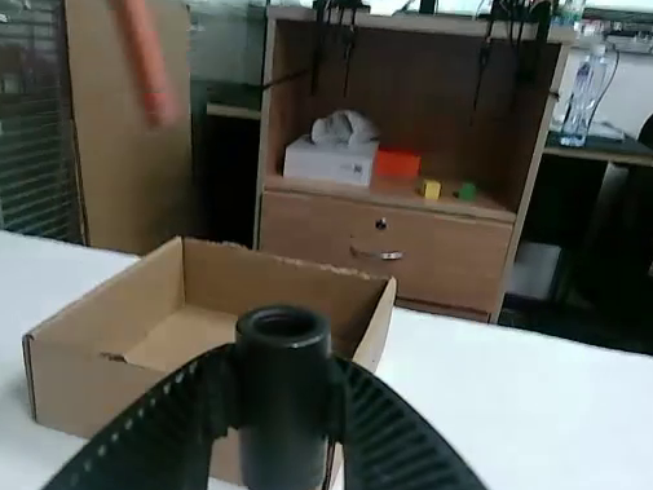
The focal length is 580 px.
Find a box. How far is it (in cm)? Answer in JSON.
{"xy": [176, 304], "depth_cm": 42.5}
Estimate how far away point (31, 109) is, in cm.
114.9
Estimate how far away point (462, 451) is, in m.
0.306
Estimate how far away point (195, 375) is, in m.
0.122
